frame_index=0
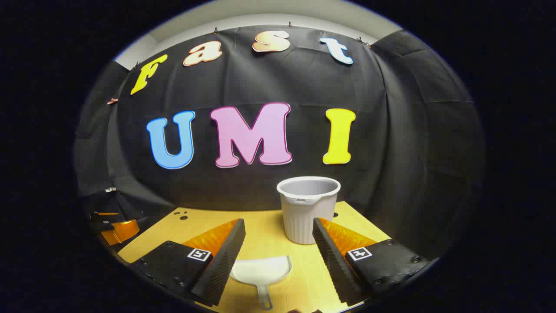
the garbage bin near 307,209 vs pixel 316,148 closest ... The garbage bin near 307,209.
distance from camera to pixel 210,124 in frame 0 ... 54.8 centimetres.
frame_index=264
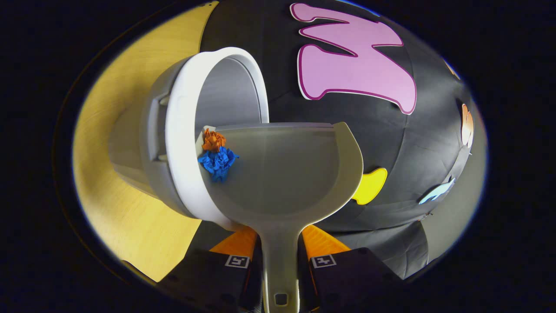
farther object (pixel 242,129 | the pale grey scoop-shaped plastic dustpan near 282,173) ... Pixel 242,129.
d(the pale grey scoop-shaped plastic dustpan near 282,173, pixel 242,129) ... 8.5 centimetres.
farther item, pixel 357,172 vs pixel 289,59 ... Pixel 289,59.
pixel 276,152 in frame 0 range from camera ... 60.9 centimetres.
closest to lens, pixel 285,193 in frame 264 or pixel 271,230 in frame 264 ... Pixel 271,230 in frame 264.
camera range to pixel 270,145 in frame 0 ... 59.8 centimetres.
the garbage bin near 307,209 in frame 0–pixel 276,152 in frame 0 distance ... 31.8 centimetres.
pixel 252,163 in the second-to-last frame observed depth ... 60.9 centimetres.
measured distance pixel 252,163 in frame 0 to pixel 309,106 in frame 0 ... 39.5 centimetres.
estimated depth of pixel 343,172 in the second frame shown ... 14.4 centimetres.
